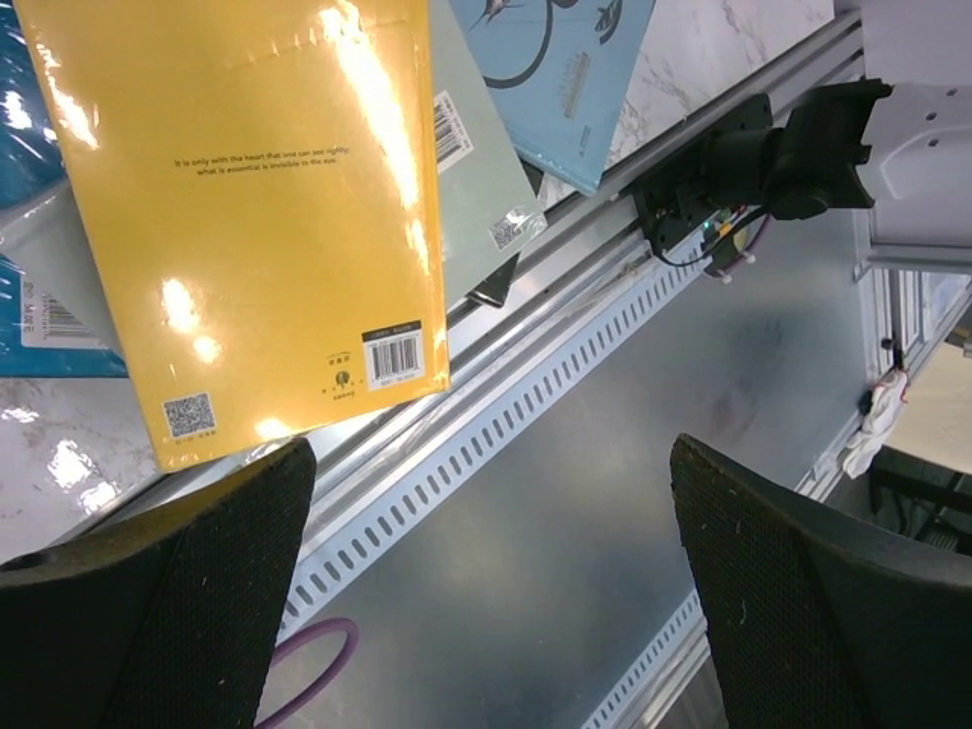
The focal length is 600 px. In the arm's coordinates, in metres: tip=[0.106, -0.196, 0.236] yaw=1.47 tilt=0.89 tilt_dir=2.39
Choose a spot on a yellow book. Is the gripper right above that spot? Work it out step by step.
Yellow book: pixel (248, 140)
Spot straight below the gripper: (286, 350)
Offset right in the image ≈ -0.013 m
Offset up in the image ≈ 0.090 m
Image right, in the arm's axes = (cos(yaw), sin(yaw)) = (cos(1.47), sin(1.47)) = (0.101, 0.995)
Image up, in the arm's axes = (-sin(yaw), cos(yaw)) = (-0.995, 0.101)
Move = offset right * image right + offset up * image up = -0.013 * (0.101, 0.995) + 0.090 * (-0.995, 0.101) = (-0.091, -0.004) m
Goal = tip + move = (0.106, -0.196) + (-0.091, -0.004) = (0.015, -0.200) m
Length of the move = sqrt((-0.091)^2 + (-0.004)^2) = 0.091 m
Lined up (within 0.02 m)? 0.091 >= 0.02, so no
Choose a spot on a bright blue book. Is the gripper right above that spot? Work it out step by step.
Bright blue book: pixel (555, 59)
Spot straight below the gripper: (286, 350)
Offset right in the image ≈ 0.194 m
Offset up in the image ≈ 0.162 m
Image right, in the arm's axes = (cos(yaw), sin(yaw)) = (cos(1.47), sin(1.47)) = (0.101, 0.995)
Image up, in the arm's axes = (-sin(yaw), cos(yaw)) = (-0.995, 0.101)
Move = offset right * image right + offset up * image up = 0.194 * (0.101, 0.995) + 0.162 * (-0.995, 0.101) = (-0.142, 0.209) m
Goal = tip + move = (0.106, -0.196) + (-0.142, 0.209) = (-0.036, 0.013) m
Length of the move = sqrt((-0.142)^2 + 0.209^2) = 0.253 m
Lined up (within 0.02 m)? 0.253 >= 0.02, so no
